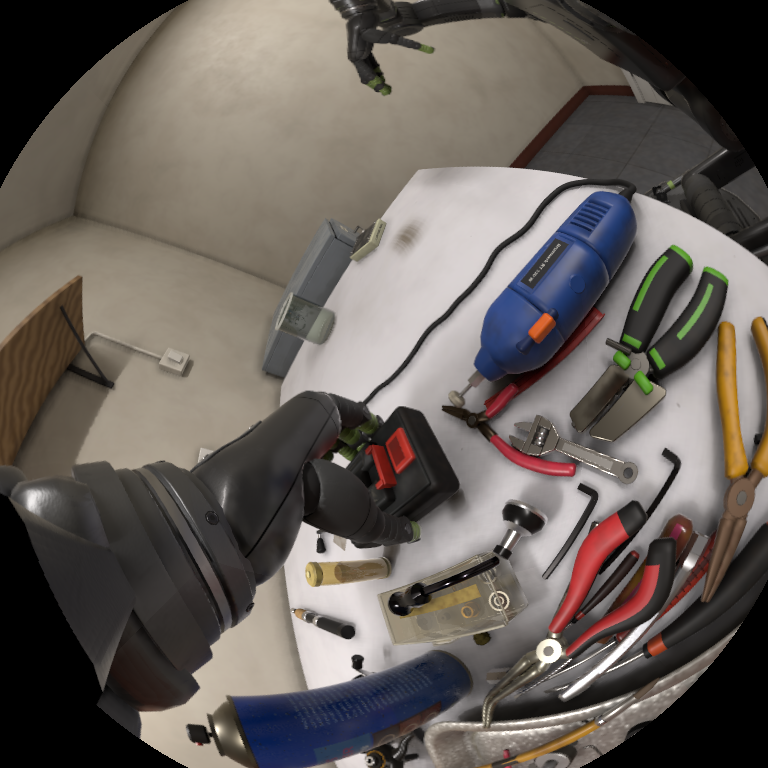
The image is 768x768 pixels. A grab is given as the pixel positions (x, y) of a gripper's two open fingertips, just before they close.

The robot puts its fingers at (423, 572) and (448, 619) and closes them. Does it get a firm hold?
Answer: Yes

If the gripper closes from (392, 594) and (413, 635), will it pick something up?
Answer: No

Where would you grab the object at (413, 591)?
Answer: [[465, 543], [478, 621]]

